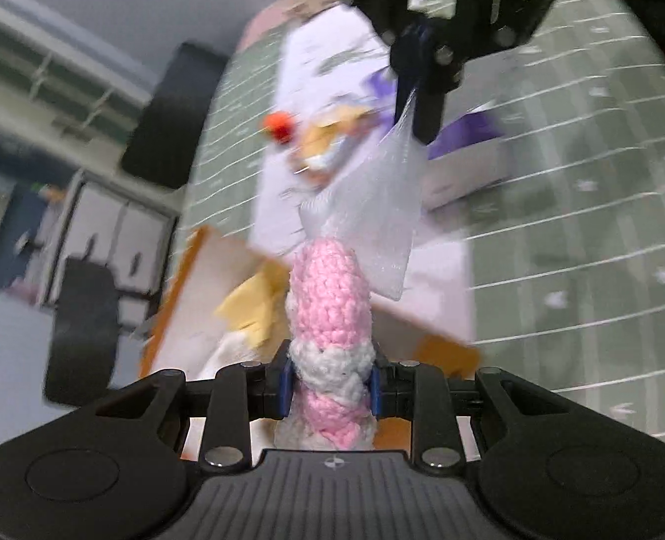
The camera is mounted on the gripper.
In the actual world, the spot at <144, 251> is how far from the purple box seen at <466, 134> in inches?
My estimate is 80.2 inches.
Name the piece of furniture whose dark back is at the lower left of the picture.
A chair
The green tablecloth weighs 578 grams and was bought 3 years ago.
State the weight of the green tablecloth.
The green tablecloth weighs 578 grams.
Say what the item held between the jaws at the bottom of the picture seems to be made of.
Crocheted yarn
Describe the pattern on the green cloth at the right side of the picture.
White grid lines
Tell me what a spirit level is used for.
A spirit level is used to check whether a surface is perfectly horizontal or vertical.
